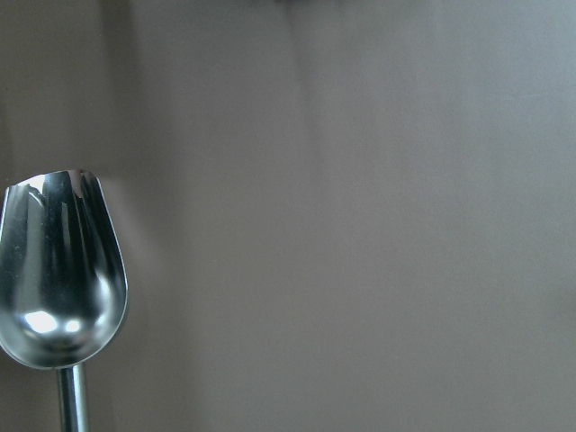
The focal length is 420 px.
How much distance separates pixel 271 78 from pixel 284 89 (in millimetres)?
14

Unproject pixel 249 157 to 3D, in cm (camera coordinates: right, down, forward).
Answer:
(-3.3, -4.8, 34.7)

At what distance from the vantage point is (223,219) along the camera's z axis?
1.135 ft

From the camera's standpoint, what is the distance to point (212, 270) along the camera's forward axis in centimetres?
34.5

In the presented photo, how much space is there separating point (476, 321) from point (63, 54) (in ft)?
1.353

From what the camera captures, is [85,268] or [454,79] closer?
[85,268]

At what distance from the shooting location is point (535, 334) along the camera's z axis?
36.6 centimetres

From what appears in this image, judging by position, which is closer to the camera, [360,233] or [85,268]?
[85,268]

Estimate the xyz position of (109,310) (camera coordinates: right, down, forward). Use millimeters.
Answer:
(-136, 72, 314)

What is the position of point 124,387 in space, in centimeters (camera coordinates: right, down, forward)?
(-13.5, 14.2, 34.0)

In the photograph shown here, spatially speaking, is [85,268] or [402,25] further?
[402,25]

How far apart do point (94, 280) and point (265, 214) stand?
0.141 meters

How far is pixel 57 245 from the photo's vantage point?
320 millimetres

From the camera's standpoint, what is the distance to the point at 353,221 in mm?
354

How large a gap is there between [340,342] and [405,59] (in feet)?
0.813

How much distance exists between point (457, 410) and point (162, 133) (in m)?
0.346

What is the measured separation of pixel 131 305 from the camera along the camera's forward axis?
34.1 cm

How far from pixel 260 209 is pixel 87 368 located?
19.1 centimetres

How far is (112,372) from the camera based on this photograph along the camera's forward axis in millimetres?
340

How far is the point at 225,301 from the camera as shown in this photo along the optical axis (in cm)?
34.6

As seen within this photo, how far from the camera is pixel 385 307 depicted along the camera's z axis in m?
0.356
